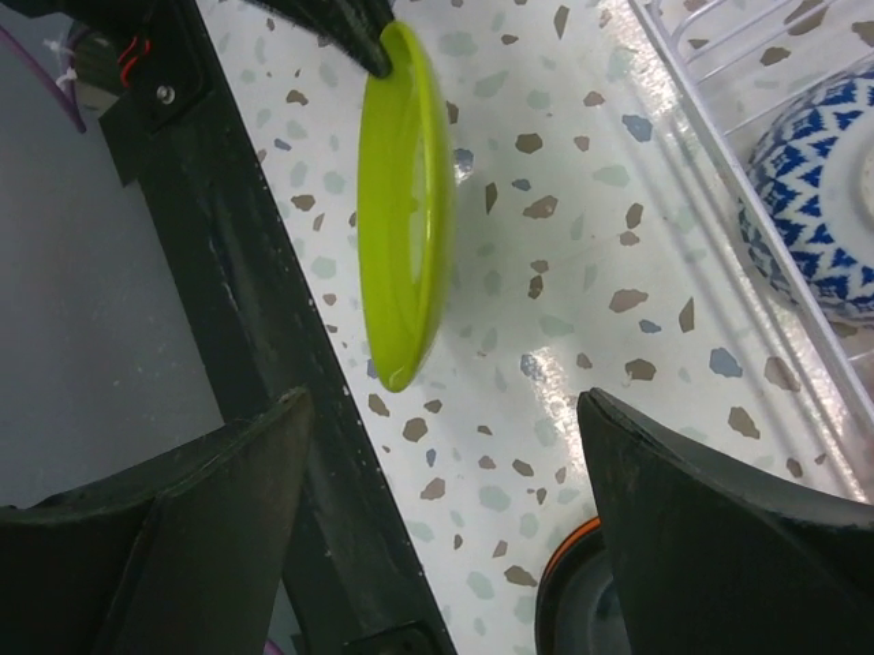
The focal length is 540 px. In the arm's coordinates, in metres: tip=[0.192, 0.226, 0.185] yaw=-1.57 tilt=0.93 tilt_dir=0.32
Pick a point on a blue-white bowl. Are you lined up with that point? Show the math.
Blue-white bowl: pixel (811, 163)
Where the gripper would land, going straight down: (564, 362)
Gap right in the picture ≈ 0.109 m
Gap up in the picture ≈ 0.085 m
Picture right, in the arm's axes = (cos(yaw), sin(yaw)) = (cos(-1.57), sin(-1.57)) = (0.001, -1.000)
Picture up, in the arm's axes = (-sin(yaw), cos(yaw)) = (1.000, 0.001)
Move = gap right × picture right + gap up × picture up = 0.109 × (0.001, -1.000) + 0.085 × (1.000, 0.001) = (0.085, -0.109) m
Goal = tip + move = (0.192, 0.226) + (0.085, -0.109) = (0.277, 0.117) m
Distance to move = √(0.085² + (-0.109)²) = 0.138 m
Lined up (within 0.02 m)? 0.138 ≥ 0.02, so no
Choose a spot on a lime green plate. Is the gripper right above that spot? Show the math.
Lime green plate: pixel (404, 157)
Where the gripper would land, going straight down: (564, 362)
Gap right in the picture ≈ -0.058 m
Gap up in the picture ≈ 0.099 m
Picture right, in the arm's axes = (cos(yaw), sin(yaw)) = (cos(-1.57), sin(-1.57)) = (0.001, -1.000)
Picture up, in the arm's axes = (-sin(yaw), cos(yaw)) = (1.000, 0.001)
Move = gap right × picture right + gap up × picture up = -0.058 × (0.001, -1.000) + 0.099 × (1.000, 0.001) = (0.099, 0.058) m
Goal = tip + move = (0.192, 0.226) + (0.099, 0.058) = (0.291, 0.284) m
Distance to move = √(0.099² + 0.058²) = 0.115 m
Lined up (within 0.02 m)? 0.115 ≥ 0.02, so no
